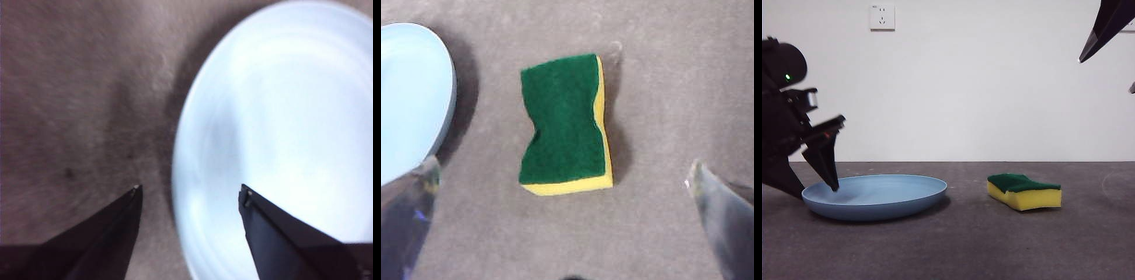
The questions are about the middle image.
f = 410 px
The sponge at <566, 122> sits 0.18 metres from the gripper's fingertips.
